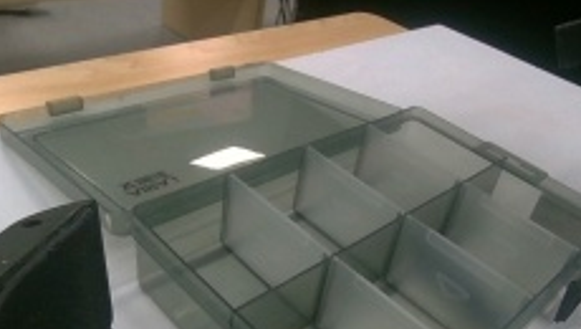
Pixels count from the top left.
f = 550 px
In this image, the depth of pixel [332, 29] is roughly 615 mm.
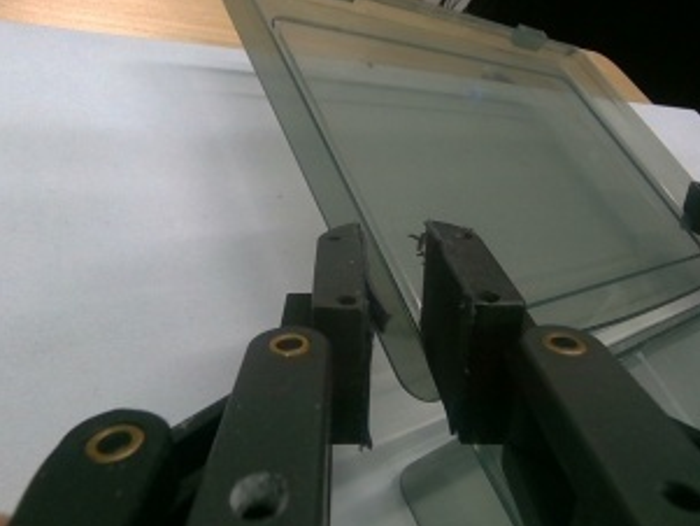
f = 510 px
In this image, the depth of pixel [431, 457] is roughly 118 mm.
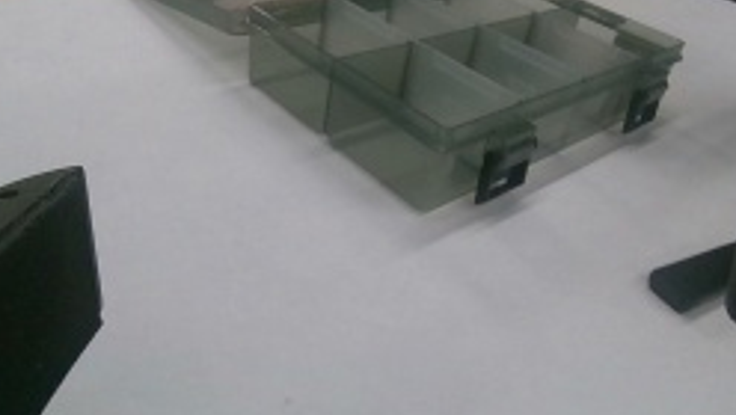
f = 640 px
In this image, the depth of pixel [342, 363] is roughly 198 mm.
